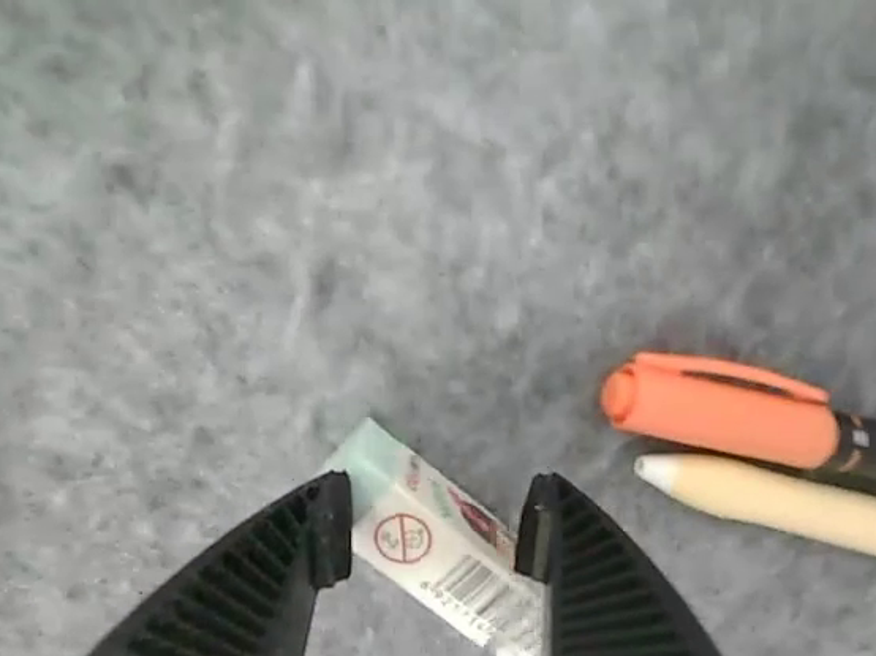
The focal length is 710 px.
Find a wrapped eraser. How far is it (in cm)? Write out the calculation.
Location: (443, 560)
Edge pixels: (413, 597), (483, 507)
Size in pixels = sqrt((483 - 413)^2 + (597 - 507)^2) = 114 px
Physical size ≈ 2.1 cm
Distance from the camera = focal length * physical size / size in pixels = 710 * 2.1 / 114 = 13.1 cm
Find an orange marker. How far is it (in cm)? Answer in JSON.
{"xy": [720, 411], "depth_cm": 12.4}
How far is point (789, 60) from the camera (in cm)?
11.6
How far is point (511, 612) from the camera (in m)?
0.130
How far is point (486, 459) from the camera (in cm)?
13.5
